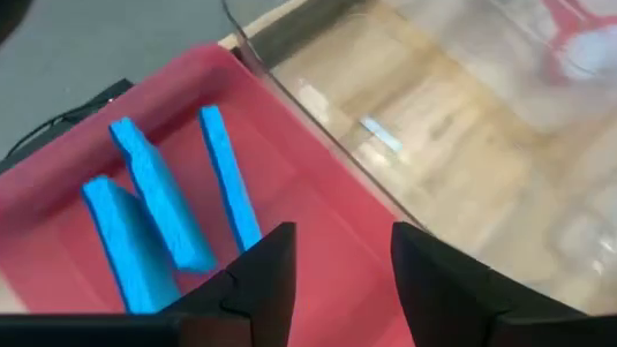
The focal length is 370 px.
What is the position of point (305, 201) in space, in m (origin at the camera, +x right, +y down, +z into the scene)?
(-0.003, 0.022, 0.292)

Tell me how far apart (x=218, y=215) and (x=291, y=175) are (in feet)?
0.209

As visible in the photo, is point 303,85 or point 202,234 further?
point 303,85

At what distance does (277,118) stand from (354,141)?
6.9 centimetres

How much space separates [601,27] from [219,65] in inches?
14.58

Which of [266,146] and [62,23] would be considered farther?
[62,23]

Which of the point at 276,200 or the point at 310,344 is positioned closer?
the point at 310,344

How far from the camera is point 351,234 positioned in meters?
0.286

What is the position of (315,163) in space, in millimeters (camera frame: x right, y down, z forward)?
(5, -8, 289)

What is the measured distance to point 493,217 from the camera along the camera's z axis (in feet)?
0.973

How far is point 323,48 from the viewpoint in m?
0.338

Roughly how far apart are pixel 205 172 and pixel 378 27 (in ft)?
0.684

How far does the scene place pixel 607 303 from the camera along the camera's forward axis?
27.9 centimetres

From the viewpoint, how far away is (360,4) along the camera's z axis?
357mm

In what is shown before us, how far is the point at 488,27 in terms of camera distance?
354 millimetres

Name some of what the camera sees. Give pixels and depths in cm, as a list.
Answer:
- red tray (322,255): 27.9 cm

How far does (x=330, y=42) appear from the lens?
0.341 meters

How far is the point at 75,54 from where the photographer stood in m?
1.324
